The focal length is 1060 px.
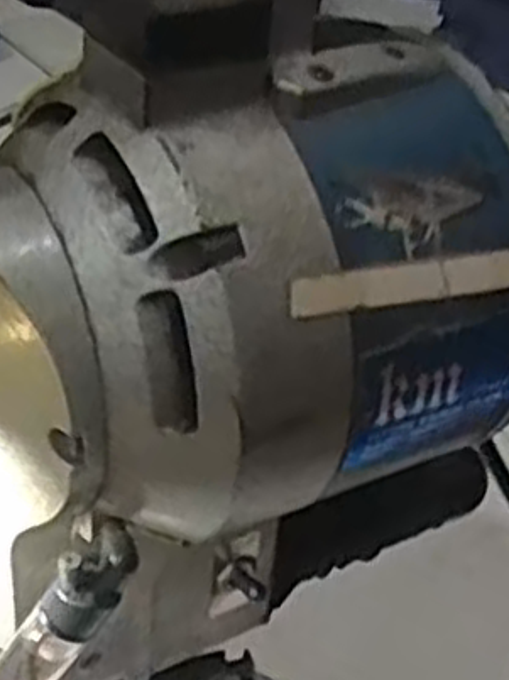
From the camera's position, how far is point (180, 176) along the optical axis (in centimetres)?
28.1

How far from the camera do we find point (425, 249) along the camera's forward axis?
0.307 metres

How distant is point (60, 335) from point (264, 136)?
7.9cm

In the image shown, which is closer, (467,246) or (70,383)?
(70,383)

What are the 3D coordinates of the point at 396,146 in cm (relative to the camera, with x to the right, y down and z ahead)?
(4.0, -5.5, 30.8)

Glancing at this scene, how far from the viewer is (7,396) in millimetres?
294

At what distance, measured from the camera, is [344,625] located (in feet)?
2.288

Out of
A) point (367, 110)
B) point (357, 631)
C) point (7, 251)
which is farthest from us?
point (357, 631)

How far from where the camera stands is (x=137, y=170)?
28.3cm

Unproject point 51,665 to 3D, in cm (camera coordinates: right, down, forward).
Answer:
(-6.3, 10.0, 32.6)

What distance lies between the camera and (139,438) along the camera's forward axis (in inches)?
11.47

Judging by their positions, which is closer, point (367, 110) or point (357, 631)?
point (367, 110)

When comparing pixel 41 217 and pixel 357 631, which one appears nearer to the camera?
pixel 41 217

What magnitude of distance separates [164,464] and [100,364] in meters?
0.037

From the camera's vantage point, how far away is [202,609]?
40.9 cm

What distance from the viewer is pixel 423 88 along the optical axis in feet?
1.061

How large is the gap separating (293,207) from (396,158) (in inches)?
1.51

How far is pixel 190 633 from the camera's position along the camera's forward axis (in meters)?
0.412

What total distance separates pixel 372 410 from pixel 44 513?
0.101 m

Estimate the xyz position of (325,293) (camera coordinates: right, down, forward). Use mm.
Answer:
(19, -13, 290)

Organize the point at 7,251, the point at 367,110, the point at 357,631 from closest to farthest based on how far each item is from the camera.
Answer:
the point at 7,251, the point at 367,110, the point at 357,631

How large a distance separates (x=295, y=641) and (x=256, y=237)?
0.465 meters

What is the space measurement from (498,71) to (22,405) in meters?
1.256
